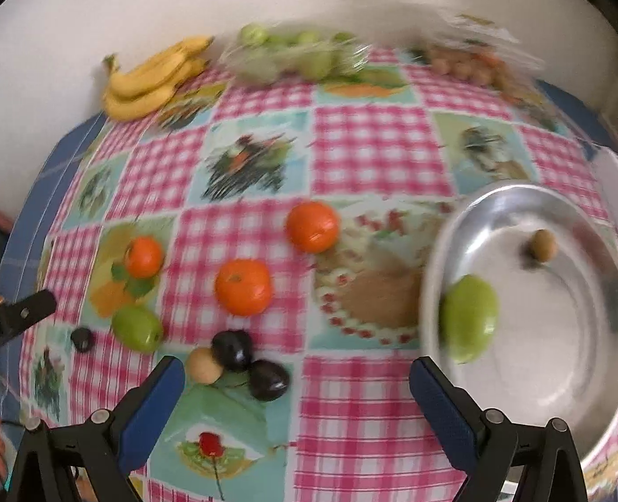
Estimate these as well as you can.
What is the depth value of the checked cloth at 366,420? From the viewpoint of this photo, the checked cloth at 366,420 is 5.6 in away.
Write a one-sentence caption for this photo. An open gripper hovers over a checked tablecloth scattered with fruit beside a round metal pan.
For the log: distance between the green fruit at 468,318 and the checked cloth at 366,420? The actual distance between the green fruit at 468,318 and the checked cloth at 366,420 is close to 3.5 in.
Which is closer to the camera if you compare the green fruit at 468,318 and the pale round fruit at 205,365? Between the green fruit at 468,318 and the pale round fruit at 205,365, the one more in the foreground is the green fruit.
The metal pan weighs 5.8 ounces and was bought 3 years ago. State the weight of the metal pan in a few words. 5.8 ounces
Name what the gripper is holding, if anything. nothing
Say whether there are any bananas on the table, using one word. yes
